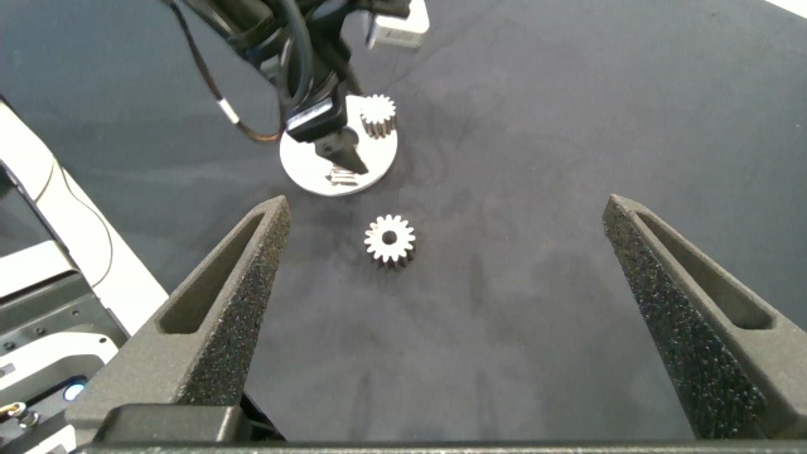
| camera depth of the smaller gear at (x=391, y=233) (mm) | 429 |
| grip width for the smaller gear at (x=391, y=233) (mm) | 49 |
